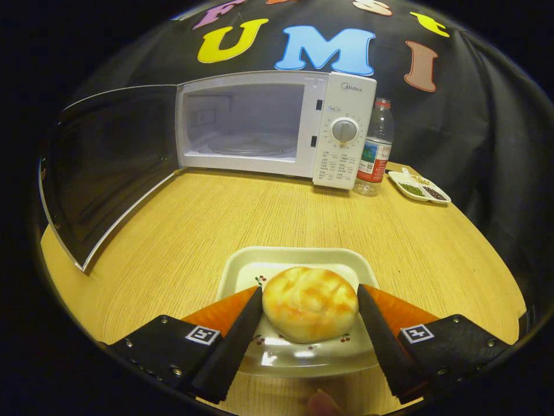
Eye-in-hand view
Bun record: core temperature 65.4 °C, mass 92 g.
> Estimate the camera's range to the bun at pixel [310, 311]. In centimeters, please.
10.6 cm
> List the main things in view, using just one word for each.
microwave, bottle, bun, tray, dish, table, letters, gripper
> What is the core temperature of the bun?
The bun's core temperature is 65.4 °C.
> Pick the farther one: the spot at [429, 168] or the spot at [304, 167].
the spot at [429, 168]
> closer one? the dial at pixel [344, 130] / the microwave at pixel [277, 124]
the dial
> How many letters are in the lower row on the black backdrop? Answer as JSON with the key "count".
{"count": 3}
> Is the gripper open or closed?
Open
> How much distance separates the camera from the spot at [294, 159] in centimeters?
36.1 cm
